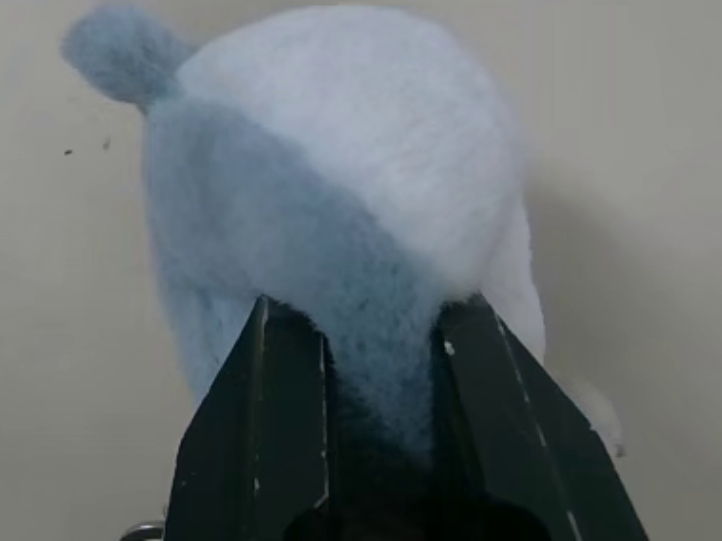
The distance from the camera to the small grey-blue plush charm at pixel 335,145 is 0.078 meters.
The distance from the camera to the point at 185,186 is 0.088 meters.
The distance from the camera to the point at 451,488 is 0.069 meters.
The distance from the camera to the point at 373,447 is 0.073 meters.
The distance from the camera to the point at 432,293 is 0.075 meters.
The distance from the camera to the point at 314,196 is 0.075 meters.
